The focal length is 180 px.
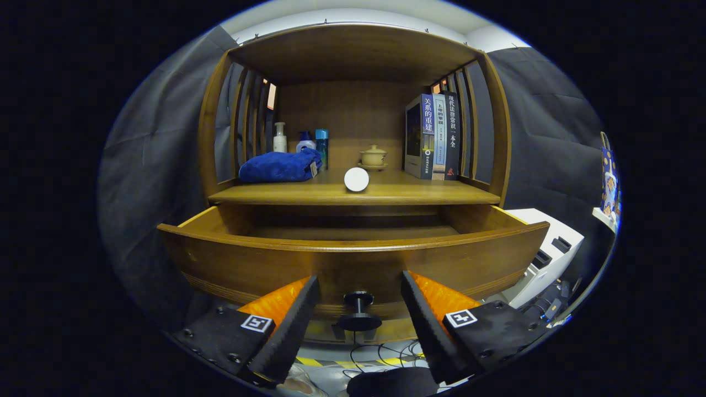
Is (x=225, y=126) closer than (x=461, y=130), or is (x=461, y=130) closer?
(x=461, y=130)

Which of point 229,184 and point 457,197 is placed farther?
point 229,184

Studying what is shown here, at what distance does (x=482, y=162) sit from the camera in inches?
40.29

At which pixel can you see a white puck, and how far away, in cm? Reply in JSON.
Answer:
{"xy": [356, 179], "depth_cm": 28.0}

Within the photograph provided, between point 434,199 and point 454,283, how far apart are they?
6.33 inches

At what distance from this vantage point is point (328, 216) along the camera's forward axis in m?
0.49

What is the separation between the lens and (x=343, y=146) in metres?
0.61

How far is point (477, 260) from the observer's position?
142 mm

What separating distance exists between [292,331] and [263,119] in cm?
59.4

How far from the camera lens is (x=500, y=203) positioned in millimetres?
270

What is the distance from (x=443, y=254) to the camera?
136 mm

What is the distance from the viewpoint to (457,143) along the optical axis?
396 mm

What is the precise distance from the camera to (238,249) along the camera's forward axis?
0.420ft

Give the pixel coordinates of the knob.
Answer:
(359, 309)

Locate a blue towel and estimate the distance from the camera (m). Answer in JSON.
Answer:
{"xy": [280, 167], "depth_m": 0.362}

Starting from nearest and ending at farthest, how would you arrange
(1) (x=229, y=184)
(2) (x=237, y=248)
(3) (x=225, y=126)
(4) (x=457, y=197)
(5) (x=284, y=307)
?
(5) (x=284, y=307), (2) (x=237, y=248), (4) (x=457, y=197), (1) (x=229, y=184), (3) (x=225, y=126)

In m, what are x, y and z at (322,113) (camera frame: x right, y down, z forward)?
(-0.124, -0.375, 0.556)

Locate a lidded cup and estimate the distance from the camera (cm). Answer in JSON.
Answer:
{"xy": [373, 156], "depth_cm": 51.6}

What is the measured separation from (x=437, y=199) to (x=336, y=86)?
584 mm

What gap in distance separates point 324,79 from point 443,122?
46.1 cm

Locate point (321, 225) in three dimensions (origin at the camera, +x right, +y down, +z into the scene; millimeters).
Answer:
(-89, 56, 434)

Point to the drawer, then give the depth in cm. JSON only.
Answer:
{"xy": [353, 265], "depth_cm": 13.4}
